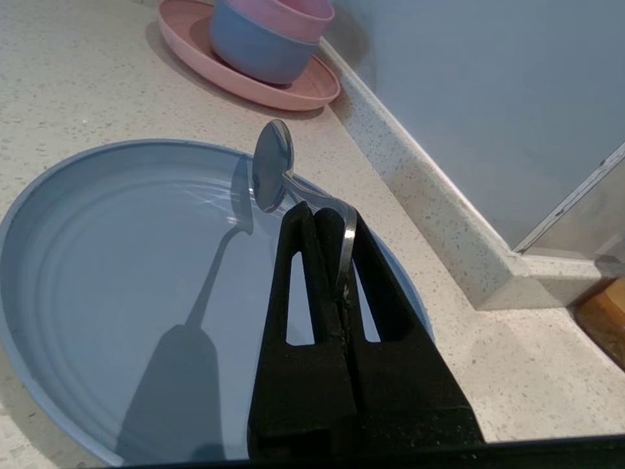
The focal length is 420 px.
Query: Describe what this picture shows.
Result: A black gripper holds a shiny metal spoon over a blue plate on a counter, with a pink plate and stacked bowls behind it.
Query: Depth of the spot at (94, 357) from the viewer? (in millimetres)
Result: 159 mm.
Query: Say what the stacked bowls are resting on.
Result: The stacked bowls are resting on a pink plate.
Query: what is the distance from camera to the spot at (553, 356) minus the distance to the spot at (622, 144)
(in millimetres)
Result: 55 mm.
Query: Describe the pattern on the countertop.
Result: The countertop is pale with small speckles all over it.
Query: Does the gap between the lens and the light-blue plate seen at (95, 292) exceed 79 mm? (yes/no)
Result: Yes.
